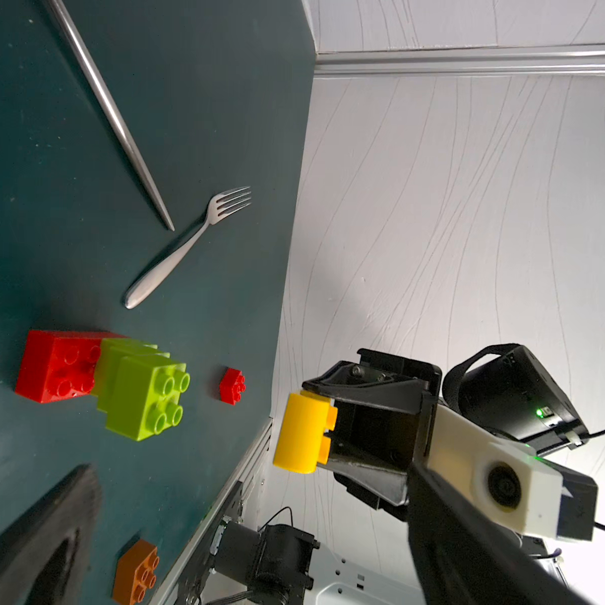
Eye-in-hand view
Packing a shelf left to right in the order shown in the photo, does the lime green brick located at (141, 381) go in before or after the fork located at (232, 200)?
Answer: before
Which wording, farther from or closer to, turns 'the lime green brick located at (141, 381) is ___ the lens than the fork located at (232, 200)' into a correct statement?
Answer: closer to
Suppose this picture is shown in an ordinary, unmirrored preview. Does the lime green brick located at (141, 381) appear on the left or right side of the fork located at (232, 200)?
Answer: left
